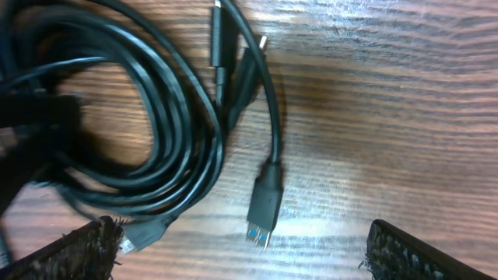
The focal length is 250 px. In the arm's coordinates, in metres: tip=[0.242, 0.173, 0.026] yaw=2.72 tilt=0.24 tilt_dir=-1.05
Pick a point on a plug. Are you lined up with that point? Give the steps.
Plug: pixel (268, 186)
Spot straight below the gripper: (257, 197)
Error right in the picture ≈ 0.006 m
Error up in the picture ≈ 0.007 m
Picture right, in the arm's axes = (cos(yaw), sin(yaw)) = (cos(2.72), sin(2.72)) = (-0.912, 0.409)
Picture up, in the arm's axes = (-sin(yaw), cos(yaw)) = (-0.409, -0.912)
Move = error right · picture right + error up · picture up = 0.006 · (-0.912, 0.409) + 0.007 · (-0.409, -0.912) = (-0.008, -0.004) m
New position = tip + move = (0.242, 0.173) + (-0.008, -0.004) = (0.234, 0.169) m
Length of the move = √((-0.008)² + (-0.004)²) = 0.009 m
Lined up (within 0.02 m)? 0.009 < 0.02, so yes
